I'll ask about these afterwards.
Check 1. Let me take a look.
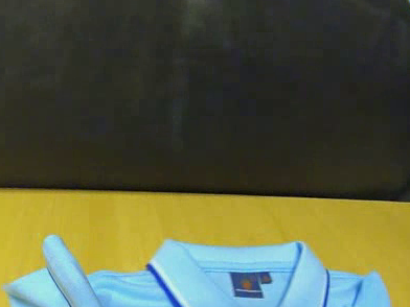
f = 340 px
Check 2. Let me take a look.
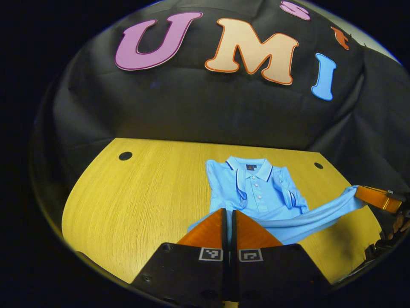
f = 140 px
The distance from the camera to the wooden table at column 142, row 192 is 312mm.
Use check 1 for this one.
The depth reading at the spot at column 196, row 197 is 369mm.
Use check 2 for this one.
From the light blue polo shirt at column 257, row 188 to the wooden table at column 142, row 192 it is 308mm.
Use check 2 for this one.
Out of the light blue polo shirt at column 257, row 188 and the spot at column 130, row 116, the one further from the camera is the spot at column 130, row 116.
